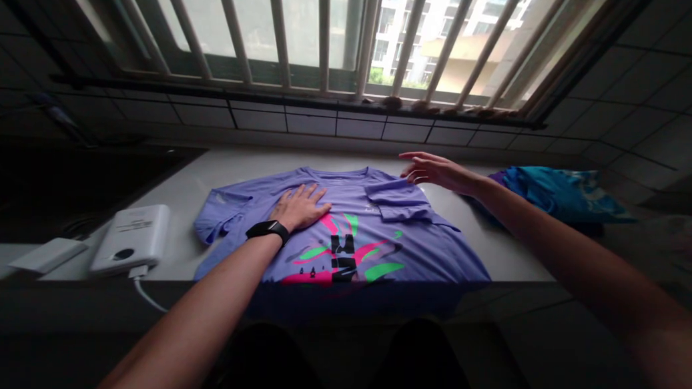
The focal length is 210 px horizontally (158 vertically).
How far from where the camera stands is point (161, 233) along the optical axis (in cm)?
36.8

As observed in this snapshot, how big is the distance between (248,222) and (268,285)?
0.15m

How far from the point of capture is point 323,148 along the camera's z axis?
0.70m

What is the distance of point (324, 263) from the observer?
1.149ft

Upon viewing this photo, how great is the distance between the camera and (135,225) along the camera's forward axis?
360mm

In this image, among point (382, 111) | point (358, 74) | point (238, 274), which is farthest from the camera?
point (382, 111)

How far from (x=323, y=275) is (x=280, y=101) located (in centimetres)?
57.7

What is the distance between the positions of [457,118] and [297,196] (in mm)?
559

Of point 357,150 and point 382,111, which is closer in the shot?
point 382,111

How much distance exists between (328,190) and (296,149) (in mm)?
286

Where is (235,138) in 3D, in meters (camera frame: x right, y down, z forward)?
(-0.336, -0.228, 0.660)

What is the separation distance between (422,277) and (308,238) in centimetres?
21.1

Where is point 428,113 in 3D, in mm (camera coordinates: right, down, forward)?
(244, -319, 592)

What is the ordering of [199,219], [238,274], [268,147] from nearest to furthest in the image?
1. [238,274]
2. [199,219]
3. [268,147]

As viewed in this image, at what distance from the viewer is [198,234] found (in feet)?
1.23

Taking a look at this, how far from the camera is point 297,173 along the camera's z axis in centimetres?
55.1

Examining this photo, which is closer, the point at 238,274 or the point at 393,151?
the point at 238,274

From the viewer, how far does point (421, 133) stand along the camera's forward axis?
2.142 feet

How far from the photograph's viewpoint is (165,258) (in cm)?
35.2

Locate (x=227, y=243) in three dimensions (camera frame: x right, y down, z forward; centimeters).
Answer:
(-19.2, 10.6, 36.5)

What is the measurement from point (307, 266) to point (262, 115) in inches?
21.92

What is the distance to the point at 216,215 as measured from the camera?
402 mm

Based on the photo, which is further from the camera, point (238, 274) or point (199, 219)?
point (199, 219)
